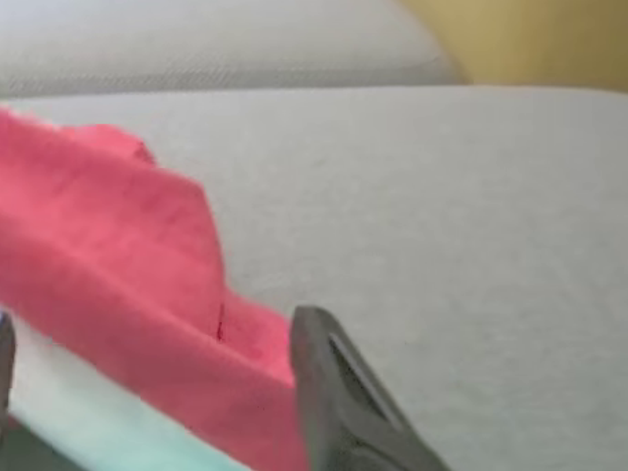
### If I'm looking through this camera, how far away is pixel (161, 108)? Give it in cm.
about 41.4 centimetres

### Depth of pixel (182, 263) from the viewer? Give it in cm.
about 20.2 centimetres

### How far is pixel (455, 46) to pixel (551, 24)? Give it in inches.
about 5.0 inches

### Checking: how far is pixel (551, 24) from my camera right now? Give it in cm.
about 64.4 centimetres

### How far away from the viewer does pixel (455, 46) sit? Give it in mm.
about 758 millimetres

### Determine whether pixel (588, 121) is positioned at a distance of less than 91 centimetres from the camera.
yes

